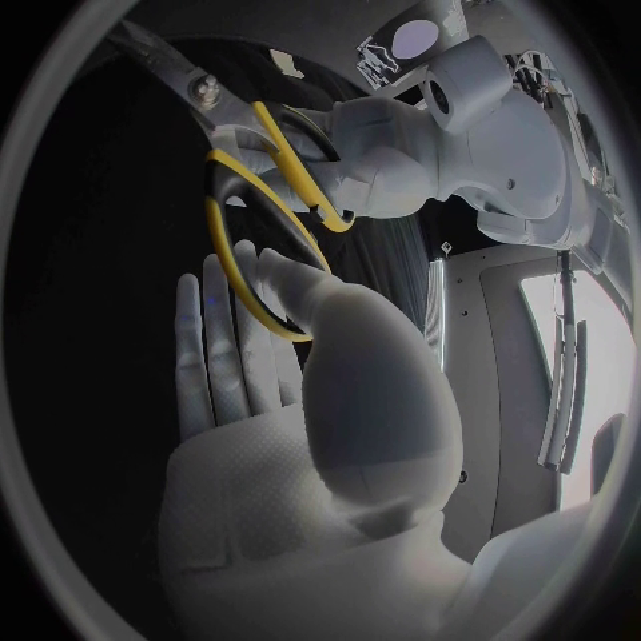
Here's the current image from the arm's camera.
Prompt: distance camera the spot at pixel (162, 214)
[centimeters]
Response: 26.9 cm

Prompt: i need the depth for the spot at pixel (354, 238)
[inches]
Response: 30.6 in

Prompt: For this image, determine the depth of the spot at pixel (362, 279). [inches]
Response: 32.0 in

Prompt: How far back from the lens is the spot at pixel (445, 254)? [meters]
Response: 2.146 m

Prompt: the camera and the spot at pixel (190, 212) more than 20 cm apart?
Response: yes

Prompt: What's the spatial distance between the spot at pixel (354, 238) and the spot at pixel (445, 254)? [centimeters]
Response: 224.5 cm

